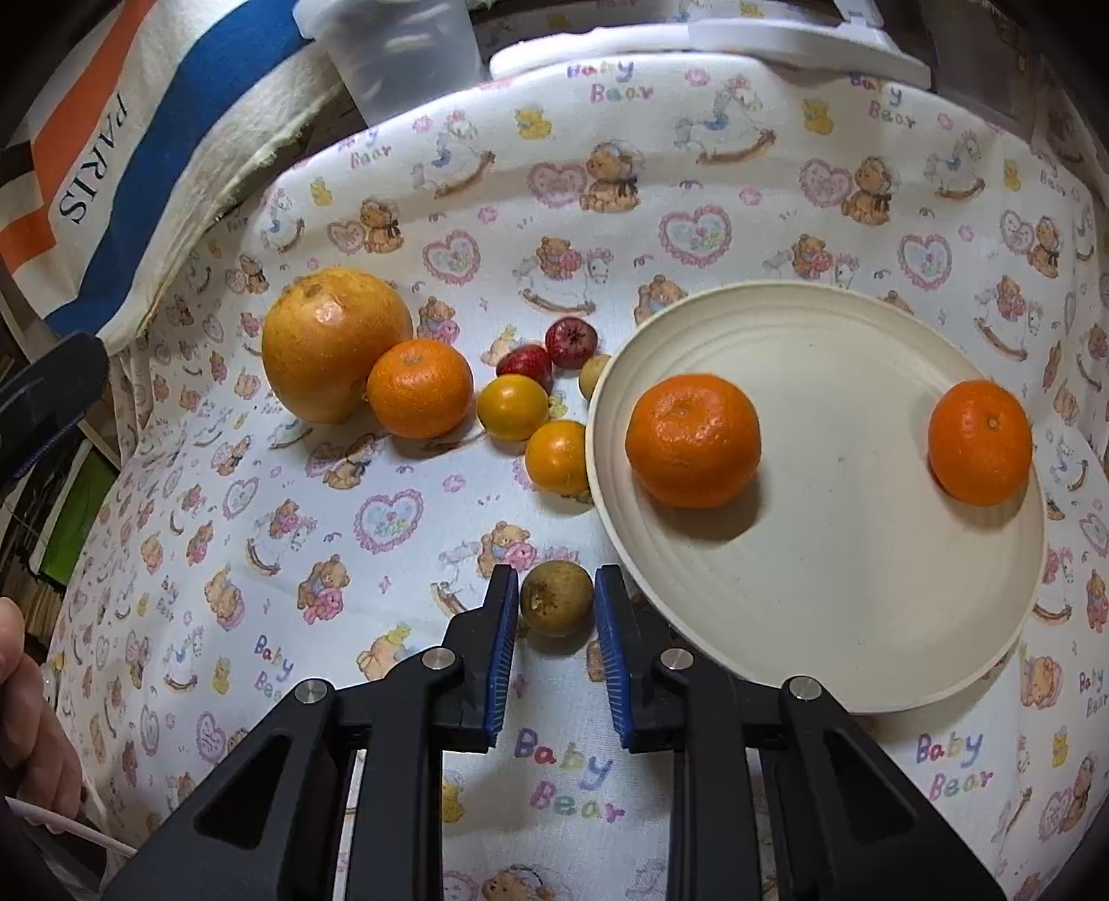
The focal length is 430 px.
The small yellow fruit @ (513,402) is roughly 30mm across.
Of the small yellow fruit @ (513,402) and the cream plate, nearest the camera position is the cream plate.
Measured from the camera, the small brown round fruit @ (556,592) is 117mm away.
